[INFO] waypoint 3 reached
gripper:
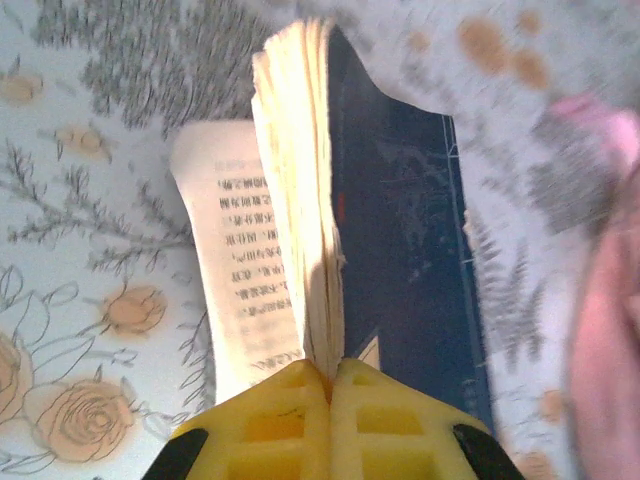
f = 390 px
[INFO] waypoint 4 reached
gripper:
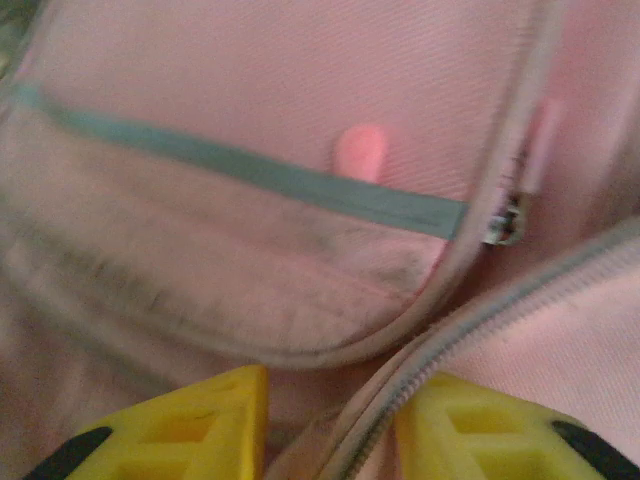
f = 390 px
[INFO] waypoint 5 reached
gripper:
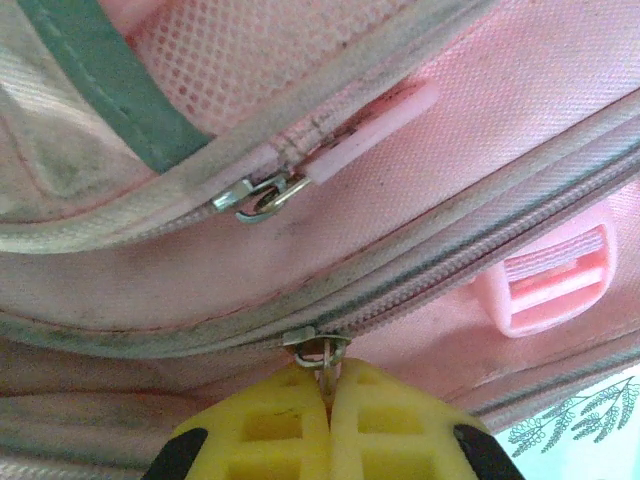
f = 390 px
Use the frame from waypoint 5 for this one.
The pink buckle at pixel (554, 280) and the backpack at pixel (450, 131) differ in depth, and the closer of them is the backpack.
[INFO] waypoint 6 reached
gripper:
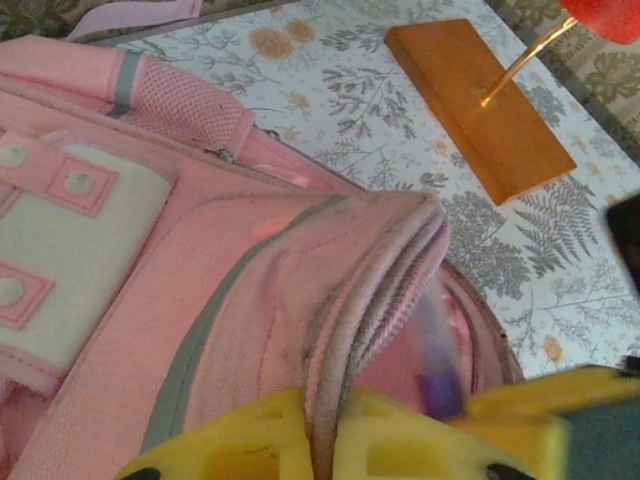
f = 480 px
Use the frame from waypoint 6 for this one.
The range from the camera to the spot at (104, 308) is 219 millimetres.
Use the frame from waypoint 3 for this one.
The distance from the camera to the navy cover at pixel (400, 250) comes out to 183 millimetres.
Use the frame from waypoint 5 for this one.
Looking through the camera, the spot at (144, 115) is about 68 millimetres away.
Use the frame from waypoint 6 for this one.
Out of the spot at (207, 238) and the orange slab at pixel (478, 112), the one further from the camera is the orange slab at pixel (478, 112).
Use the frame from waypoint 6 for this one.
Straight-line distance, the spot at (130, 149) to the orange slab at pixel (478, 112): 356 millimetres.
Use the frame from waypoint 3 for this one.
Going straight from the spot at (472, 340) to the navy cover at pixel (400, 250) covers 64 millimetres.
